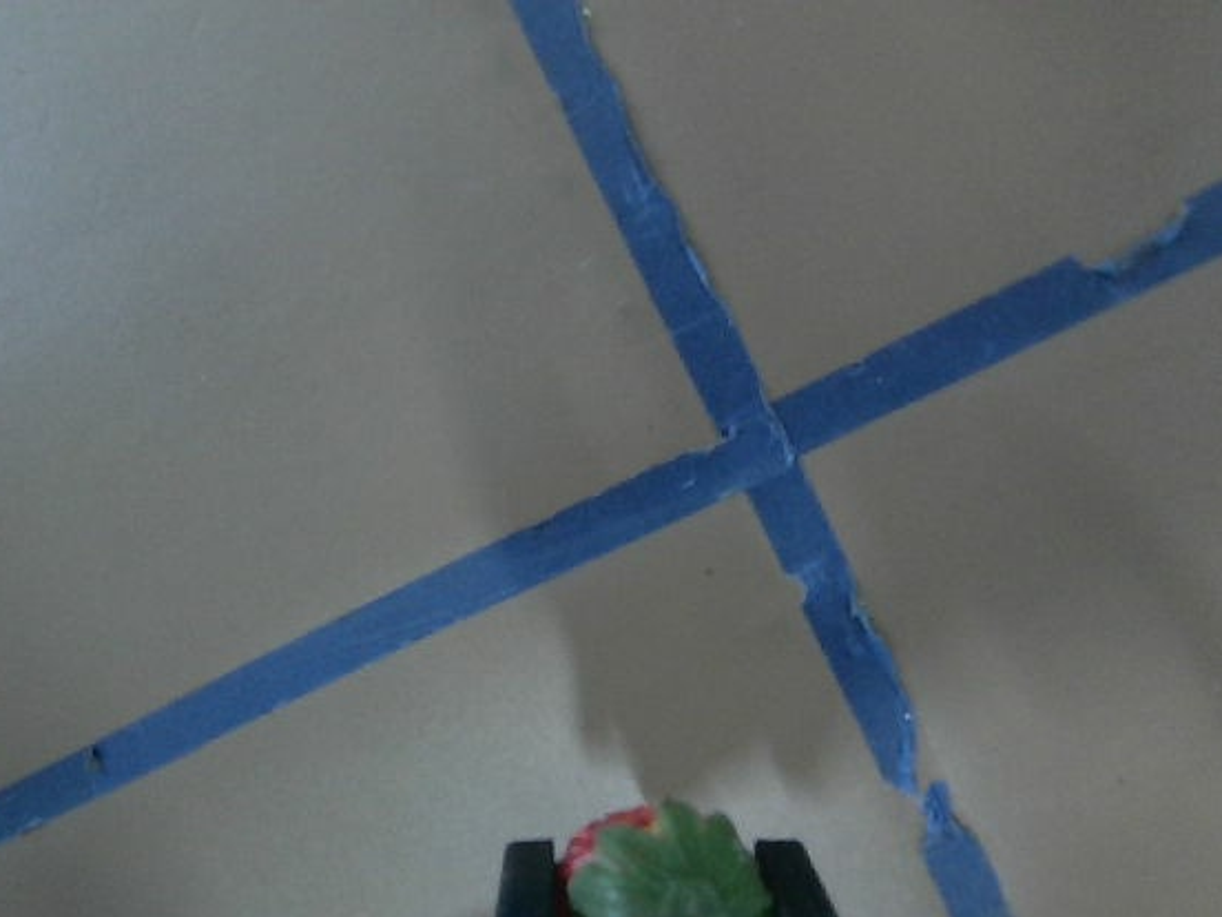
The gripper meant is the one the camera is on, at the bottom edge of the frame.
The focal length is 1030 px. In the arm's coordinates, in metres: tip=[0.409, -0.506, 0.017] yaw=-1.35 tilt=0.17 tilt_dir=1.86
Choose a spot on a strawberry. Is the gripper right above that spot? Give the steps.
Strawberry: at (665, 907)
Going straight down, the gripper lands at: (654, 905)
Gap right in the picture ≈ 0.004 m
Gap up in the picture ≈ 0.013 m
Picture right, in the arm's axes = (cos(yaw), sin(yaw)) = (cos(-1.35), sin(-1.35)) = (0.219, -0.976)
Picture up, in the arm's axes = (-sin(yaw), cos(yaw)) = (0.976, 0.219)
Move = gap right × picture right + gap up × picture up = 0.004 × (0.219, -0.976) + 0.013 × (0.976, 0.219) = (0.014, -0.001) m
New position = tip + move = (0.409, -0.506) + (0.014, -0.001) = (0.423, -0.507) m
Distance to move = √(0.014² + (-0.001)²) = 0.014 m
Lined up (within 0.02 m)? 0.014 < 0.02, so yes
